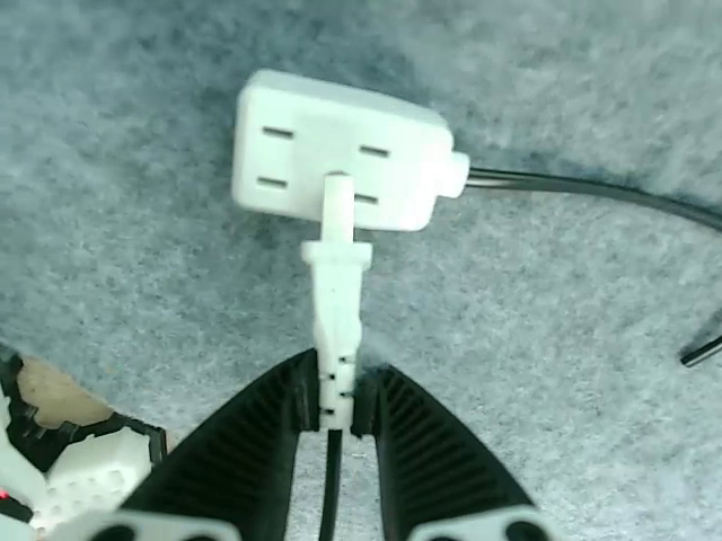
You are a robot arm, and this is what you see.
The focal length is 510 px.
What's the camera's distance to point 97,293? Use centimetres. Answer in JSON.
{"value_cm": 15.4}

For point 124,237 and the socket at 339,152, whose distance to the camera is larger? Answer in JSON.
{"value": "point 124,237"}

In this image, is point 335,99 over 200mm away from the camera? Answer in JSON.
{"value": false}

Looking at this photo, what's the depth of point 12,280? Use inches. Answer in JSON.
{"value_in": 6.0}

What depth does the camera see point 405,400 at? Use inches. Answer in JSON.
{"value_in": 4.4}

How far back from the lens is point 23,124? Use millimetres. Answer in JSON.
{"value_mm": 126}

